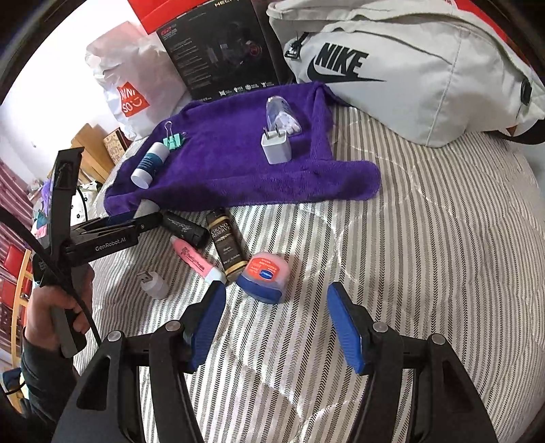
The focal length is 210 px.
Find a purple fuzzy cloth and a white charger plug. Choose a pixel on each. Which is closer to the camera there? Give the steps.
Purple fuzzy cloth: pixel (220, 166), depth ≈ 25.3 cm
White charger plug: pixel (275, 142), depth ≈ 20.4 cm
Depths: 20.4 < 25.3
Closer to the camera: white charger plug
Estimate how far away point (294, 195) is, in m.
0.179
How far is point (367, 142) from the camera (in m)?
0.217
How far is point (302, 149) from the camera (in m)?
0.228
